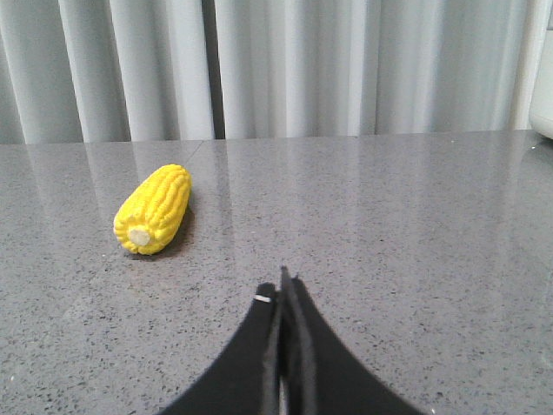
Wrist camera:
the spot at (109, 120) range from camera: 77.8 centimetres
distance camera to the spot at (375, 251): 36.0 centimetres
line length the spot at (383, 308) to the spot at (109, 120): 65.7 centimetres
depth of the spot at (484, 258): 34.5 centimetres
